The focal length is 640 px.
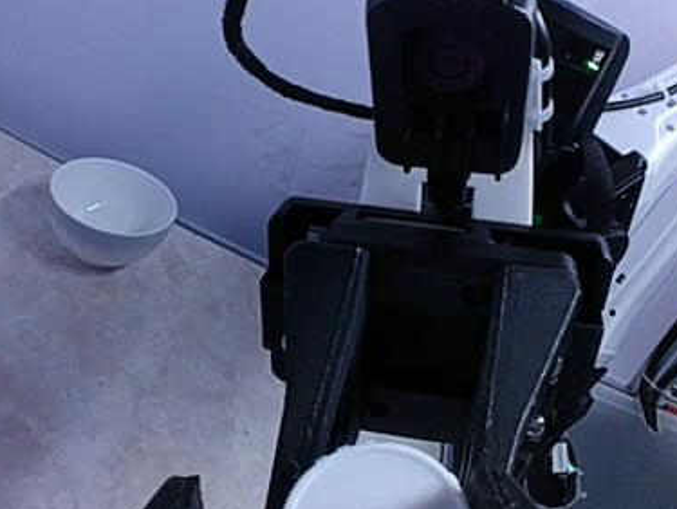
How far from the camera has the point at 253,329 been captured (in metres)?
0.58

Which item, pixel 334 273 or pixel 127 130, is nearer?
pixel 334 273

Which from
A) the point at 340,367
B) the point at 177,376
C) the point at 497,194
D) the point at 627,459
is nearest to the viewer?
the point at 340,367

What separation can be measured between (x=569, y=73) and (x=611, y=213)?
0.06 m

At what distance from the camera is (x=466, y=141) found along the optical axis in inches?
6.88

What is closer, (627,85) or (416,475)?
(416,475)

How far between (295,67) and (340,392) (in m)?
0.55

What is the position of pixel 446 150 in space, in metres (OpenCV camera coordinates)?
(0.031, -0.029, 0.178)

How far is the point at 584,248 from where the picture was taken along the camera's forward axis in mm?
168

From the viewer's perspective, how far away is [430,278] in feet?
0.53

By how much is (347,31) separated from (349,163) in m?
0.14

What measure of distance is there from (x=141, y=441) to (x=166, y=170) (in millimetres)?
383

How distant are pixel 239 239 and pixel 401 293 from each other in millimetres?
606

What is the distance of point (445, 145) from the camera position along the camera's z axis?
0.18 m

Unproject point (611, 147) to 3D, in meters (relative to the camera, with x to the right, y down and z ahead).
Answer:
(0.136, -0.051, 0.295)

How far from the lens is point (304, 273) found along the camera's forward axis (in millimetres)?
160

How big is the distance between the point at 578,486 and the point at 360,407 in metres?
0.51

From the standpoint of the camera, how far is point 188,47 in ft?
2.14

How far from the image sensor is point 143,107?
0.69 metres

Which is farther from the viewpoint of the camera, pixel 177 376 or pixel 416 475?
pixel 177 376

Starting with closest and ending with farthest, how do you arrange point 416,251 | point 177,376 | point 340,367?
point 340,367
point 416,251
point 177,376

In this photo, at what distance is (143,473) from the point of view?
1.340 ft

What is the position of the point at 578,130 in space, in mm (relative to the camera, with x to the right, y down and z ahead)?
(97, -48, 241)
